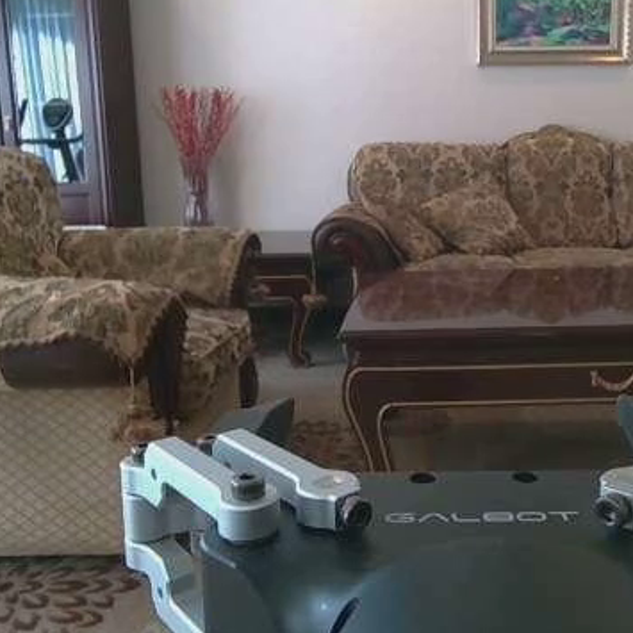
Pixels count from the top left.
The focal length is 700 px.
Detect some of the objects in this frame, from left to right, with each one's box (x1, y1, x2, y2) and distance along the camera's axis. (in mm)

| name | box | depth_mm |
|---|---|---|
| red flower vase | [184, 173, 212, 226] | 3551 |
| wooden side table | [255, 230, 326, 367] | 2937 |
| patterned throw pillow | [364, 203, 448, 262] | 2992 |
| patterned throw pillow | [419, 184, 531, 255] | 3199 |

